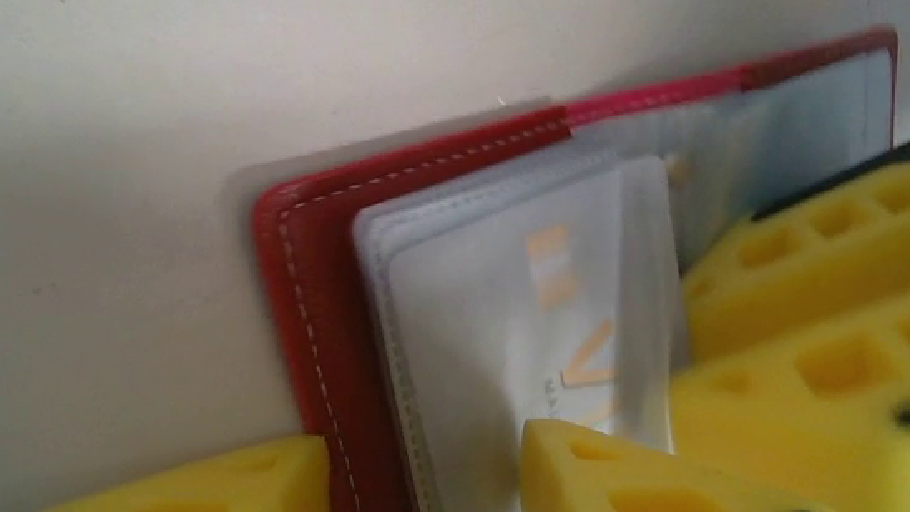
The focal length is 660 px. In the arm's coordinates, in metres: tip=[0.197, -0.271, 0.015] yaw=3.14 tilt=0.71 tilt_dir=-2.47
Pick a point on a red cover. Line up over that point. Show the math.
Red cover: at (313, 310)
Spot straight below the gripper: (420, 451)
Offset right in the picture: about -0.018 m
Offset up in the picture: about 0.023 m
Picture right, in the arm's axes = (cos(yaw), sin(yaw)) = (cos(3.14), sin(3.14)) = (-1.000, 0.002)
Picture up, in the arm's axes = (-sin(yaw), cos(yaw)) = (-0.002, -1.000)
Move = offset right * picture right + offset up * picture up = -0.018 * (-1.000, 0.002) + 0.023 * (-0.002, -1.000) = (0.018, -0.023) m
Goal = tip + move = (0.197, -0.271) + (0.018, -0.023) = (0.215, -0.294) m
Distance to move = sqrt(0.018^2 + (-0.023)^2) = 0.029 m
Lined up before the move (within 0.02 m)? 0.029 >= 0.02, so no
